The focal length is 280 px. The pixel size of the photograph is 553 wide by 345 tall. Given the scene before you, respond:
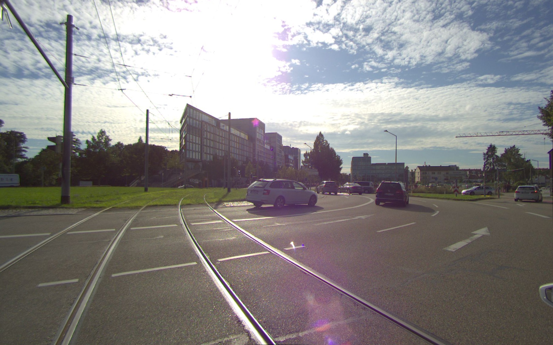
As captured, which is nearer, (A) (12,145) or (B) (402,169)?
(B) (402,169)

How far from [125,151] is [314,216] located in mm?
70143

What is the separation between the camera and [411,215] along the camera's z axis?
1143 cm

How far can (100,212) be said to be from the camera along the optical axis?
1070cm

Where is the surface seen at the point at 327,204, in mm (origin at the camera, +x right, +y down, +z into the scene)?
(2686, 1593, 15601)

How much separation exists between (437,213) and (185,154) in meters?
43.0

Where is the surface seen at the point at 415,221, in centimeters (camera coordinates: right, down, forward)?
(483, 159, 999)

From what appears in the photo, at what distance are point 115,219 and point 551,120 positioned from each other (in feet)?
89.5

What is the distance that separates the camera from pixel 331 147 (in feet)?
249

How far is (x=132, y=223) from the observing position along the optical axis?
855cm

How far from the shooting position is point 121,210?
11.5 metres

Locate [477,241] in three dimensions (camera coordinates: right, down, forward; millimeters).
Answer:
(4793, 1559, 6846)

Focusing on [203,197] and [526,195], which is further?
[526,195]

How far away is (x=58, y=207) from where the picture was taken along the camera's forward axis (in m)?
11.6

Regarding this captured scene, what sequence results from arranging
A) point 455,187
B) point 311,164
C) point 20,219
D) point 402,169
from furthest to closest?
point 311,164, point 402,169, point 455,187, point 20,219

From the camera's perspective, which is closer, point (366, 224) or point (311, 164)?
point (366, 224)

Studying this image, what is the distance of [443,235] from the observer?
24.6ft

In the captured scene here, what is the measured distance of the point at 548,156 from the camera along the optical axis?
6909 cm

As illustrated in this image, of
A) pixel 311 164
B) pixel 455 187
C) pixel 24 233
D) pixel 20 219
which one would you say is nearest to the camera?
pixel 24 233

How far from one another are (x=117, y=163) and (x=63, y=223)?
215 ft

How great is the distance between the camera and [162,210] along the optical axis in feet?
38.5

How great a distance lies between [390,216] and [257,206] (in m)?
6.01

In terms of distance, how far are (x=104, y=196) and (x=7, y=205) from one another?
6.10 m
